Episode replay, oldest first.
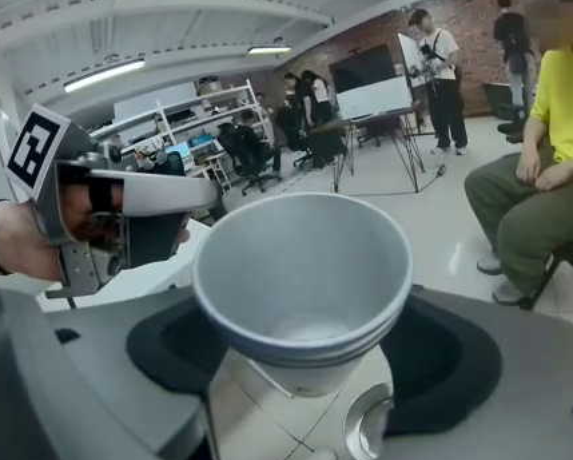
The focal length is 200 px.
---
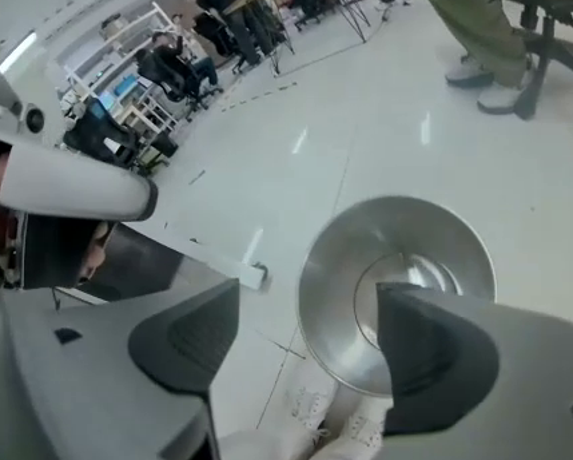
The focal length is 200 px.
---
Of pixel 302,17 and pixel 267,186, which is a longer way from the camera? Pixel 302,17.
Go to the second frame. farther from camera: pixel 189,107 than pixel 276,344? Yep.
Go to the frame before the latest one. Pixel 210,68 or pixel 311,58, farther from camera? Pixel 311,58.
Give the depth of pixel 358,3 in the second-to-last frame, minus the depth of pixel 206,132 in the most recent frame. 1.3 feet.
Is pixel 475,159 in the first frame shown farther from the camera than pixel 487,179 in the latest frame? Yep.
